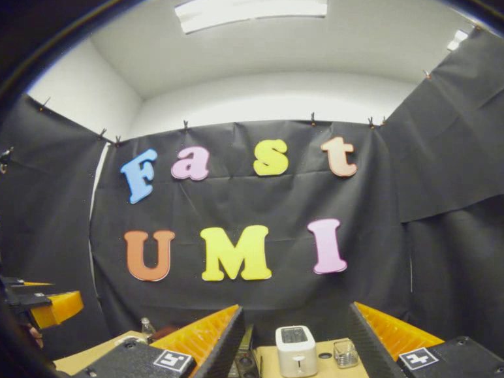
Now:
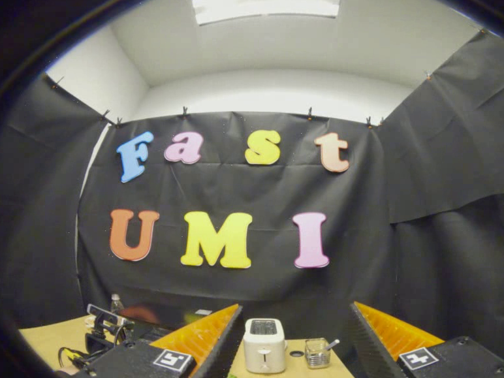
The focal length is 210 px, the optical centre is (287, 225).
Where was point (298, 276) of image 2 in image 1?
[319, 282]
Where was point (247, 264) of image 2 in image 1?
[268, 274]
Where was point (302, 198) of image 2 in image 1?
[315, 205]
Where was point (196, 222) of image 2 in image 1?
[212, 238]
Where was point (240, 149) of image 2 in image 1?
[248, 160]
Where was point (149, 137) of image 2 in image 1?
[153, 154]
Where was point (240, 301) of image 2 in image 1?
[265, 311]
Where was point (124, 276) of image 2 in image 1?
[146, 296]
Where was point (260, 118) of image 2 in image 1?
[264, 127]
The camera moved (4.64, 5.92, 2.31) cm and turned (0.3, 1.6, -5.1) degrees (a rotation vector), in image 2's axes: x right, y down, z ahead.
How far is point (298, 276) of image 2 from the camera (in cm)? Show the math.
In image 1: (319, 282)
Lens distortion: too large to triangulate
Depth by eye ≈ 98.6 cm
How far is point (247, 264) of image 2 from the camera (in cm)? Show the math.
In image 1: (268, 274)
Lens distortion: too large to triangulate
Depth by eye ≈ 97.7 cm
